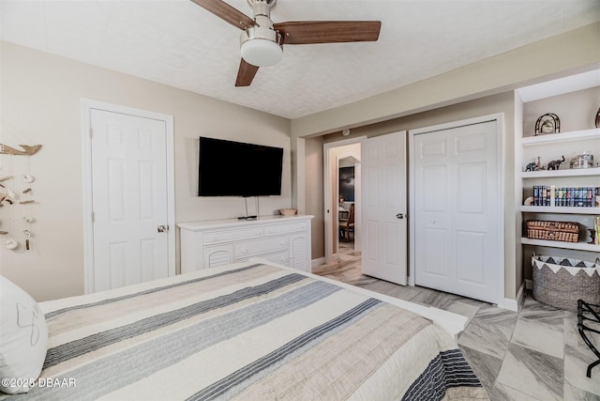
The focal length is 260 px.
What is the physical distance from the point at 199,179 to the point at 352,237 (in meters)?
4.84

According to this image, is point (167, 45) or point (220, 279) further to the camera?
point (167, 45)

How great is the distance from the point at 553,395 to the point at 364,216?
8.44ft

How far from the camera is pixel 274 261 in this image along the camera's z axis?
125 inches

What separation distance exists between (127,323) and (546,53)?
3.23 meters

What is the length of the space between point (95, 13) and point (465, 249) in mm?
3937

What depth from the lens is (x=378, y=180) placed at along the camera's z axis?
3699mm

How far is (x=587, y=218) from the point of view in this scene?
114 inches

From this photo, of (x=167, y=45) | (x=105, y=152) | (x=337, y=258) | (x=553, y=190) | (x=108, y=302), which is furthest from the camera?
(x=337, y=258)

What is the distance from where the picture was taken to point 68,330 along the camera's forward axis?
1058 millimetres

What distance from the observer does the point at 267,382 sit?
77 cm

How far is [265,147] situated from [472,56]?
2372mm

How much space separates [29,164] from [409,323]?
2.94m

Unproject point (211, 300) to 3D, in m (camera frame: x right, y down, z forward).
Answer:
(-0.45, 0.51, 1.33)

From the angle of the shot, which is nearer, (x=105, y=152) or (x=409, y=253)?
(x=105, y=152)

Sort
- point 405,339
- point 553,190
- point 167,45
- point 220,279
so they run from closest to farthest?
1. point 405,339
2. point 220,279
3. point 167,45
4. point 553,190

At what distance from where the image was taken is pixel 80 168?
2.32 meters

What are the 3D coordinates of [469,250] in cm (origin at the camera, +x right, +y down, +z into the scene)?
(194, 57, 300)

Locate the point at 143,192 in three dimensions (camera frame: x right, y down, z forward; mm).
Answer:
(-1598, -86, 2672)

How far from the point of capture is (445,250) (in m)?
3.17

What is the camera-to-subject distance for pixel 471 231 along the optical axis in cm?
297

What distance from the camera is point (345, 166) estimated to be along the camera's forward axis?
6957mm
